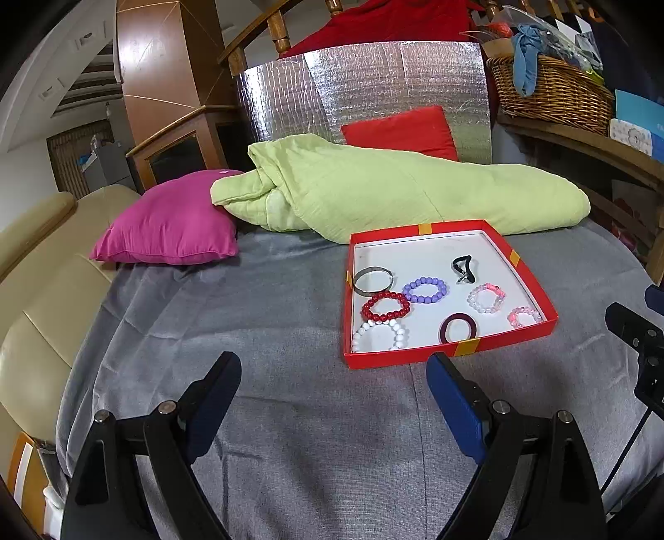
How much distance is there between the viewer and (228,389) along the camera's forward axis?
0.095 meters

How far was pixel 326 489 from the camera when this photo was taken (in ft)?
0.570

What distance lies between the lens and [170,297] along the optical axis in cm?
50.2

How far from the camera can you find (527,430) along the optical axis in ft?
0.174

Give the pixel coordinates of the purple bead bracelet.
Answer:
[426, 289]

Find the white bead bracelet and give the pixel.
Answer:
(379, 335)

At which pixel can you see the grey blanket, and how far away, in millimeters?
(270, 324), 363 millimeters

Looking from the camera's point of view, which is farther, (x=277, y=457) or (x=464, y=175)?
(x=464, y=175)

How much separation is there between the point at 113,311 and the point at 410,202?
689 mm

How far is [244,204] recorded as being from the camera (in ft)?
1.612

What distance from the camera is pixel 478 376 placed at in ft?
0.735

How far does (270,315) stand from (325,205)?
0.217 meters

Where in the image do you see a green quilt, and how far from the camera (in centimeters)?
[394, 191], 43.1 centimeters

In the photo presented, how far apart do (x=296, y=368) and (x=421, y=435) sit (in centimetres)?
16.4

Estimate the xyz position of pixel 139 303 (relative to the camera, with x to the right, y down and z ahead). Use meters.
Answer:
(-0.423, 0.040, 0.444)

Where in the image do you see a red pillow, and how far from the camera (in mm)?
[401,131], 798 mm

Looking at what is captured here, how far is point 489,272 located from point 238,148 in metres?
1.008

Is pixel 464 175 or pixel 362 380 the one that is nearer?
pixel 362 380

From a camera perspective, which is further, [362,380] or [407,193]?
[407,193]

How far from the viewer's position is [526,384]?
0.639 feet

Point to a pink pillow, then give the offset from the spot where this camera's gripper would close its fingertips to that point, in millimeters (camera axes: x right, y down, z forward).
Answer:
(170, 220), offset (-366, -181, 353)

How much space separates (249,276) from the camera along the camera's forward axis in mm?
502

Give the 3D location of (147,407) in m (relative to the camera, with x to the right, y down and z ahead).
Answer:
(-0.273, 0.182, 0.272)
